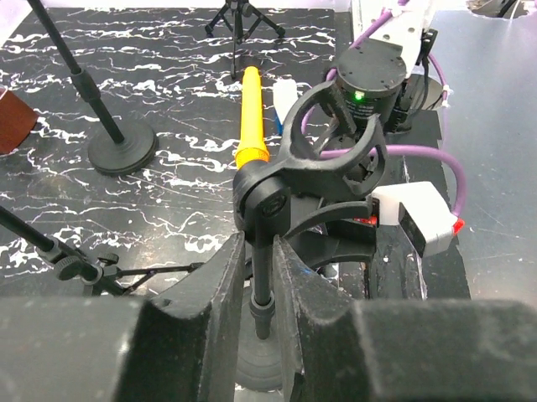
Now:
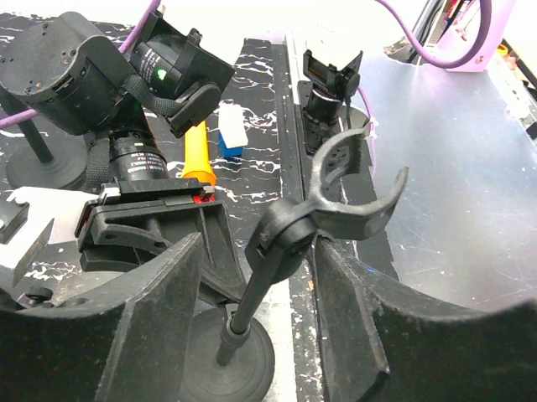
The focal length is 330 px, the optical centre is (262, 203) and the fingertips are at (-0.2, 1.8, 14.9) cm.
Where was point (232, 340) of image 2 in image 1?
[258, 312]
